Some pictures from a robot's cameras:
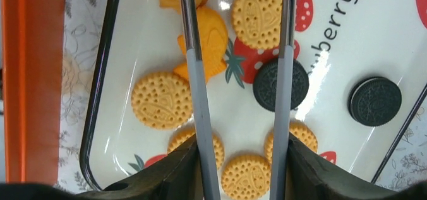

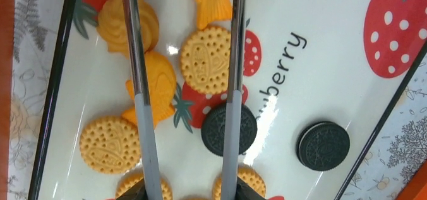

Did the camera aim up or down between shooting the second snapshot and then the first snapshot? Down
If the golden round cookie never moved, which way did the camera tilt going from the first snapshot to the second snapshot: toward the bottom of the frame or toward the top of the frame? Toward the top of the frame
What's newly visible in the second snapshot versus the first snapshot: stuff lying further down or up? Up
